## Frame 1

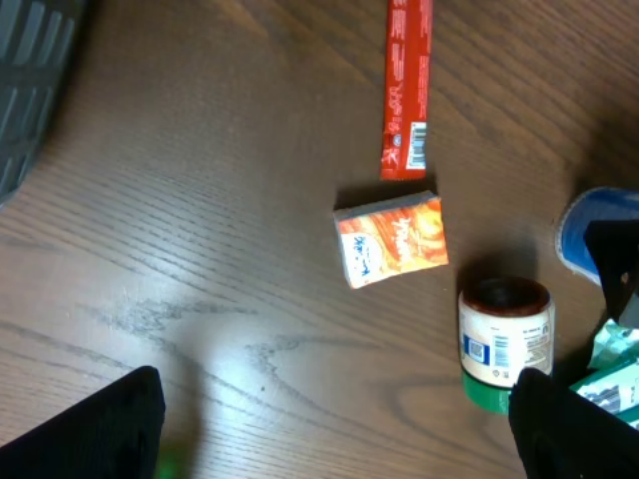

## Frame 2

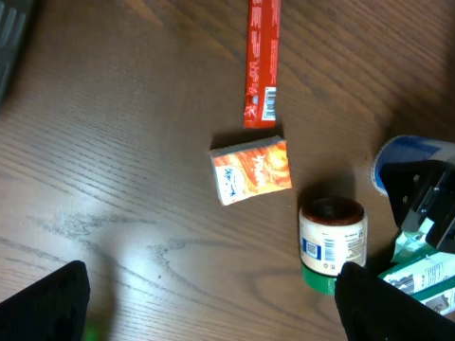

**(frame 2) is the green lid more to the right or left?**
right

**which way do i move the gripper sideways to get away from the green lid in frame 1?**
left

